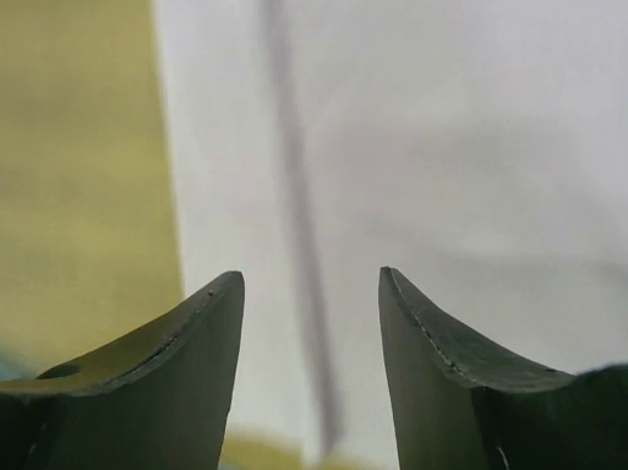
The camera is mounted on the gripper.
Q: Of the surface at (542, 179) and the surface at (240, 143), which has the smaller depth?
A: That would be the surface at (542, 179).
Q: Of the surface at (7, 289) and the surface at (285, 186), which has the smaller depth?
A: That would be the surface at (285, 186).
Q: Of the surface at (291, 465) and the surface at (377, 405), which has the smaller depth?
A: That would be the surface at (377, 405).
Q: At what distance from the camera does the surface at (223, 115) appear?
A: 28.6 cm, roughly.
